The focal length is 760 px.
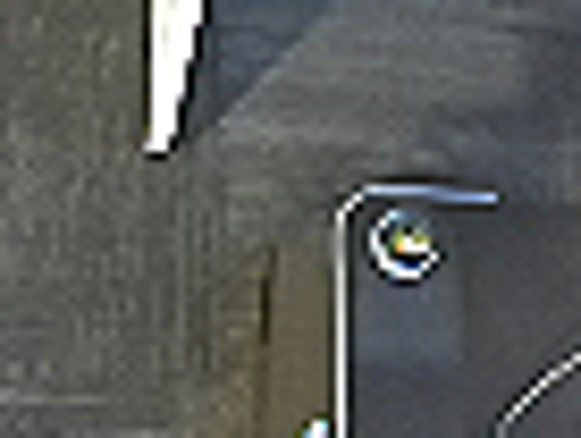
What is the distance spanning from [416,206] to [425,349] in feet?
0.41

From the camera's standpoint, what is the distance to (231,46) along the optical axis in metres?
0.95

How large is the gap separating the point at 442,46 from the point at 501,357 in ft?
1.91

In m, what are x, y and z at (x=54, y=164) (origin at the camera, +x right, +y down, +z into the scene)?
(-0.249, -0.057, 0.838)

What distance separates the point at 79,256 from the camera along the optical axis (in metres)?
0.81

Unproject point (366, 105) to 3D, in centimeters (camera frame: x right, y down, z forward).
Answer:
(9.8, -14.4, 97.0)

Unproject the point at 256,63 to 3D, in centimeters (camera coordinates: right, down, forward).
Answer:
(-3.9, -19.0, 94.8)

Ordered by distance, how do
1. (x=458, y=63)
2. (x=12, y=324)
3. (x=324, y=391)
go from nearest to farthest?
(x=324, y=391)
(x=12, y=324)
(x=458, y=63)

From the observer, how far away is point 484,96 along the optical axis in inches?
40.47

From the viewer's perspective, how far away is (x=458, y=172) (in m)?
0.97

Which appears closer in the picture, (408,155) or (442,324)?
(442,324)

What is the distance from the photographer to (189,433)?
77.6cm

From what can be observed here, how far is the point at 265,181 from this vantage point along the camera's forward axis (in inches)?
35.24

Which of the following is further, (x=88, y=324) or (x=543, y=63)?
(x=543, y=63)

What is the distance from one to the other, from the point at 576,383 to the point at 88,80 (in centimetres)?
61.5

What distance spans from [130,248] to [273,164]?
0.641 ft

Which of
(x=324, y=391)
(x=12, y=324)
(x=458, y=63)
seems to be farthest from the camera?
(x=458, y=63)

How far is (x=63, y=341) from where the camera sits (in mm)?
778

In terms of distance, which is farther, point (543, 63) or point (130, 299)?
point (543, 63)

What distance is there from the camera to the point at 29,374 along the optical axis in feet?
2.49

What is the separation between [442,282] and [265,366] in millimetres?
294

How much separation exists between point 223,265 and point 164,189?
0.352 ft

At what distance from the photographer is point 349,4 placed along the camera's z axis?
1018 millimetres
